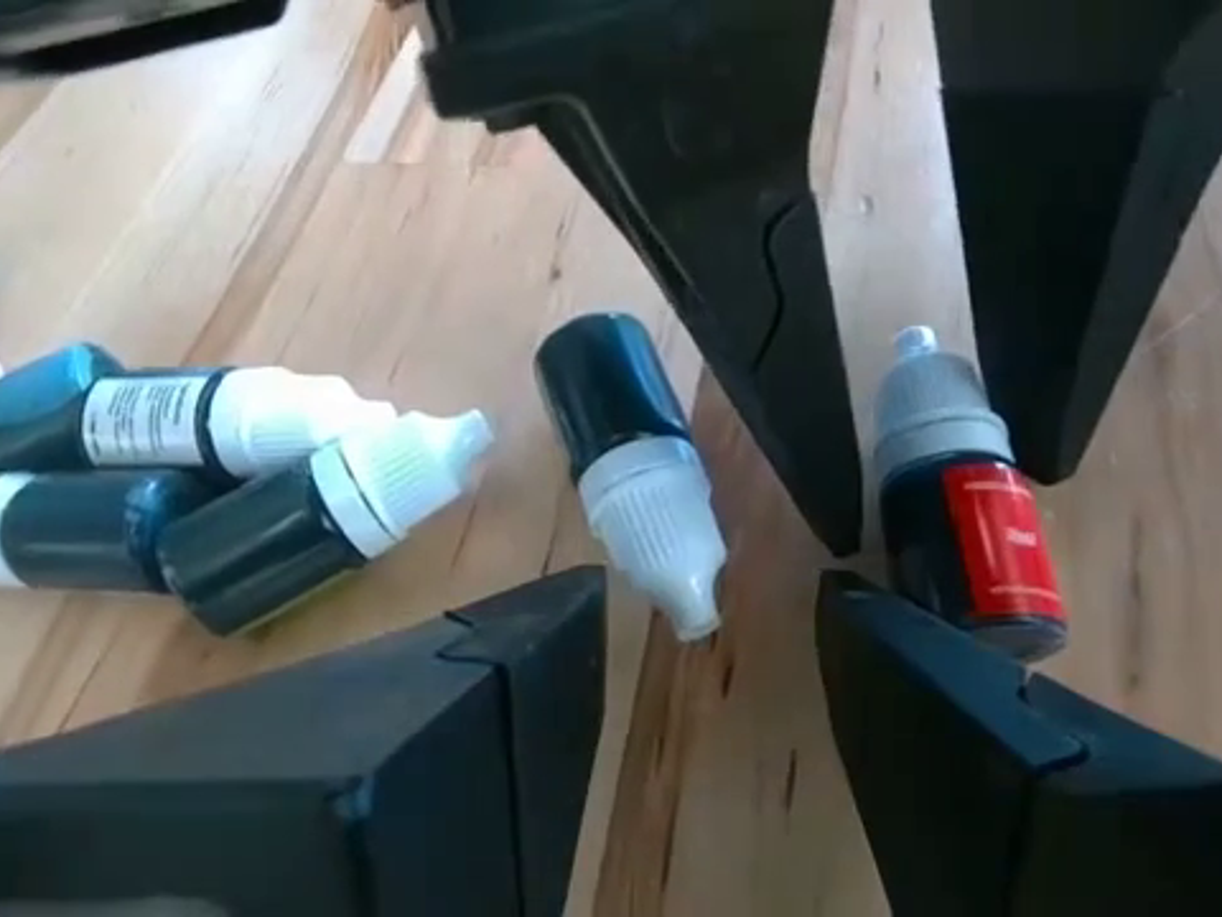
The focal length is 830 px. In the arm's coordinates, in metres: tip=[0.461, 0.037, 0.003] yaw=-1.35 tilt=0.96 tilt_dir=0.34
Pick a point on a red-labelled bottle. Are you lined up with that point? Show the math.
Red-labelled bottle: pixel (966, 543)
Spot straight below the gripper: (725, 609)
Offset right in the picture ~ 0.032 m
Offset up in the picture ~ 0.005 m
Picture right, in the arm's axes = (cos(yaw), sin(yaw)) = (cos(-1.35), sin(-1.35)) = (0.219, -0.976)
Picture up, in the arm's axes = (-sin(yaw), cos(yaw)) = (0.976, 0.219)
Move = offset right * picture right + offset up * picture up = 0.032 * (0.219, -0.976) + 0.005 * (0.976, 0.219) = (0.012, -0.030) m
Goal = tip + move = (0.461, 0.037) + (0.012, -0.030) = (0.473, 0.007) m
Length of the move = sqrt(0.012**2 + (-0.030)**2) = 0.032 m
Lined up (within 0.02 m)? 0.032 >= 0.02, so no
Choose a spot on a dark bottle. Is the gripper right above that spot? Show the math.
Dark bottle: pixel (26, 531)
Spot straight below the gripper: (725, 609)
Offset right in the picture ~ -0.102 m
Offset up in the picture ~ 0.013 m
Picture right, in the arm's axes = (cos(yaw), sin(yaw)) = (cos(-1.35), sin(-1.35)) = (0.219, -0.976)
Picture up, in the arm's axes = (-sin(yaw), cos(yaw)) = (0.976, 0.219)
Move = offset right * picture right + offset up * picture up = -0.102 * (0.219, -0.976) + 0.013 * (0.976, 0.219) = (-0.010, 0.102) m
Goal = tip + move = (0.461, 0.037) + (-0.010, 0.102) = (0.451, 0.139) m
Length of the move = sqrt((-0.010)**2 + 0.102**2) = 0.102 m
Lined up (within 0.02 m)? 0.102 >= 0.02, so no
